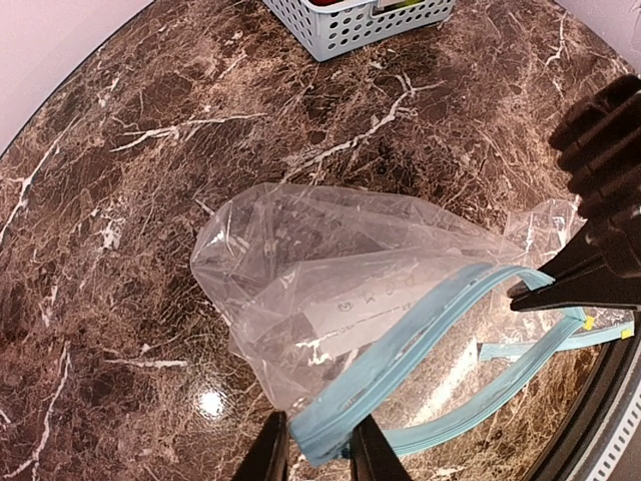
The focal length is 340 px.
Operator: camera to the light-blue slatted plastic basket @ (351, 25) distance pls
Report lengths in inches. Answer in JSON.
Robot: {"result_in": 11.3}
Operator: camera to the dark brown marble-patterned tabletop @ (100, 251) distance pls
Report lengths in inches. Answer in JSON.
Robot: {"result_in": 11.4}
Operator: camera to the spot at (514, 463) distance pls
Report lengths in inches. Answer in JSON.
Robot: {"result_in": 9.3}
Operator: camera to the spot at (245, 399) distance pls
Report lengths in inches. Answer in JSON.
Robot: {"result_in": 10.2}
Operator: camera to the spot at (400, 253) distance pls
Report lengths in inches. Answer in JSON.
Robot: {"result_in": 10.6}
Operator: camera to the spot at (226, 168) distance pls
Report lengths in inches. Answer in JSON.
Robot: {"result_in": 12.0}
